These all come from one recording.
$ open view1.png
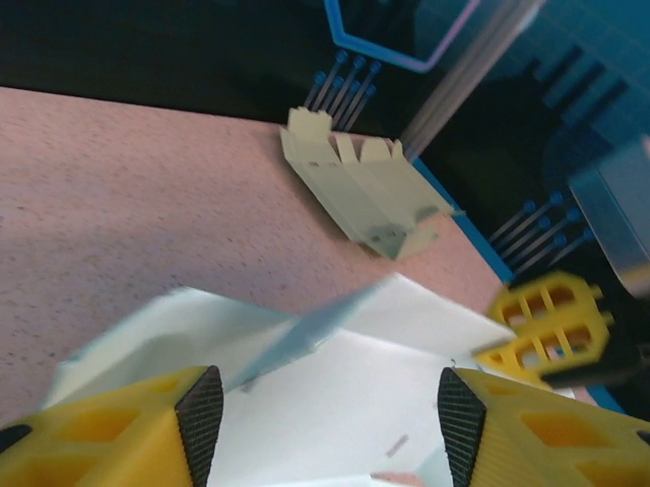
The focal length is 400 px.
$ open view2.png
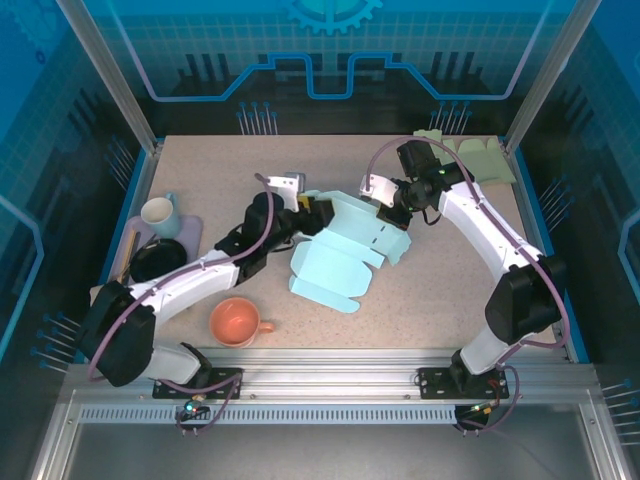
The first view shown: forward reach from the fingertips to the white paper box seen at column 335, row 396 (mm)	64
